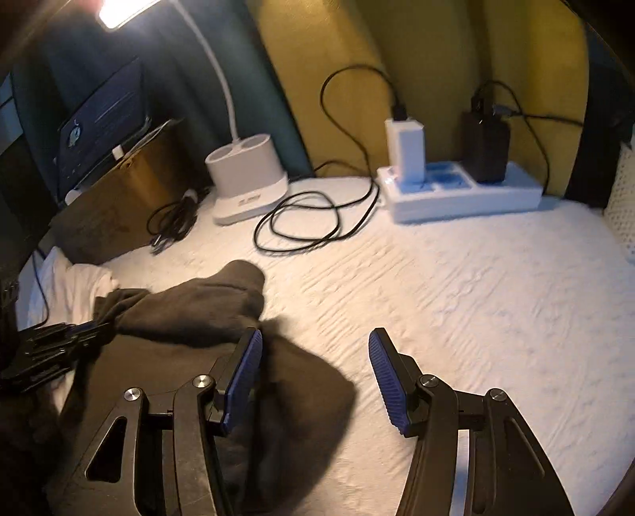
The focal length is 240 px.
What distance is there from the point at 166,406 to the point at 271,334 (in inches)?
4.11

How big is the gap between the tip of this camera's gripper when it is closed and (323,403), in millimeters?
38

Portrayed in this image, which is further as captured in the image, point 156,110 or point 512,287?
point 156,110

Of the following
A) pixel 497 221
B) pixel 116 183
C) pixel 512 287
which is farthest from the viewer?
pixel 116 183

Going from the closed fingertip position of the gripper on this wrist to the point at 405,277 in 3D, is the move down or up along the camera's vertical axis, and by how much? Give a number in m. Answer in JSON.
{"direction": "up", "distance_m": 0.032}

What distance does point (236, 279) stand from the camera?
0.525 ft

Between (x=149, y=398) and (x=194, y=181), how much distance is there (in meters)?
0.37

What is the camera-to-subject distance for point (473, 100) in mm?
149

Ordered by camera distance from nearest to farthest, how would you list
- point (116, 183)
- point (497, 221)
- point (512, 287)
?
point (512, 287), point (497, 221), point (116, 183)

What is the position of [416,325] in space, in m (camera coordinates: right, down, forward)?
(0.068, 0.036, 0.154)

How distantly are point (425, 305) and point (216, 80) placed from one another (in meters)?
0.32

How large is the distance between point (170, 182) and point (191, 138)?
7.2 centimetres

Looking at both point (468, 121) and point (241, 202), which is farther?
point (241, 202)

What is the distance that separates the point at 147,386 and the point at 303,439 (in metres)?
0.12

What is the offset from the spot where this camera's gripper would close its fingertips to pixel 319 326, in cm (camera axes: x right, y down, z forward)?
(0.2, 0.2, 4.1)

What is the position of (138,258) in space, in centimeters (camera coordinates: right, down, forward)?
(-26.5, -2.1, 29.7)

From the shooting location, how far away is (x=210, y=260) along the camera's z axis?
9.85 inches

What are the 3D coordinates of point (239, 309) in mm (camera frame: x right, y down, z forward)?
(-47, 24, 147)

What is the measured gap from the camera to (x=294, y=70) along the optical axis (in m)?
0.19

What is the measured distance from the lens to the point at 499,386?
0.11 metres

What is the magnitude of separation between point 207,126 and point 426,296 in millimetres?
336

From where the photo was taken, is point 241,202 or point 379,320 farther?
point 241,202

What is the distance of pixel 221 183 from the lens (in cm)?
29.0

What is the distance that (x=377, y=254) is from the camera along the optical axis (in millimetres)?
201

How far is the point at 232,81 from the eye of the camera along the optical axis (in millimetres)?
205

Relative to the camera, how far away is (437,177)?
0.691 feet

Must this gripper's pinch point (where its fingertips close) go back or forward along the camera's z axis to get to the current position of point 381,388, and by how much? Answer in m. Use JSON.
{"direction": "back", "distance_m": 0.034}
